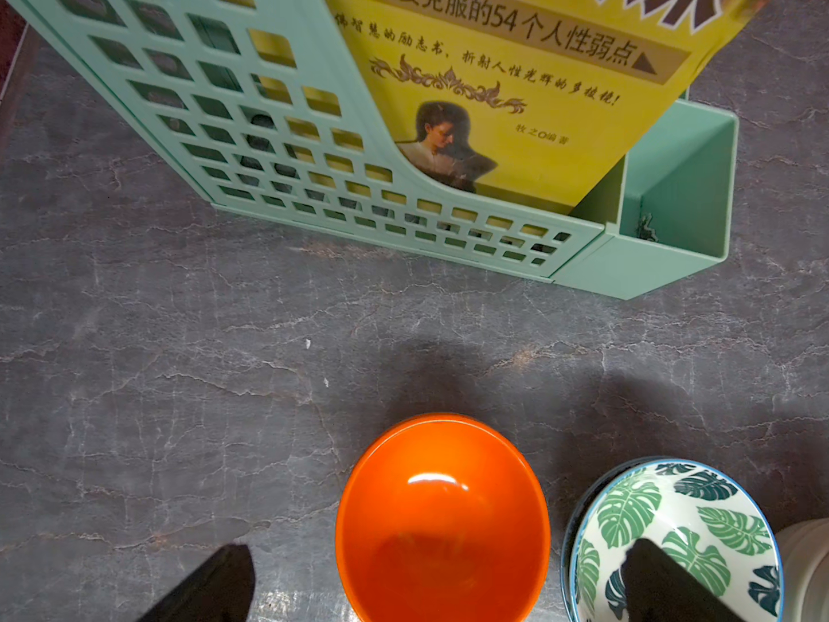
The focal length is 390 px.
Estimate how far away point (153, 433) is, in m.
0.259
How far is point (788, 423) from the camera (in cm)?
29.6
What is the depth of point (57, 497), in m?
0.250
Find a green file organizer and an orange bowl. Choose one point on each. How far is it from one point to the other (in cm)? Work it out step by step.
Green file organizer: at (262, 122), depth ≈ 18.2 cm
Orange bowl: at (442, 514), depth ≈ 24.2 cm
Difference across the image ≈ 21.5 cm
Depth difference = 24.2 − 18.2 = 6.0 cm
Distance = √(difference across the image² + depth difference²) = √(21.5² + 6.0²) = 22.3 cm
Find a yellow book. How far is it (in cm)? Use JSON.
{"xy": [518, 94], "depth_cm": 15.4}
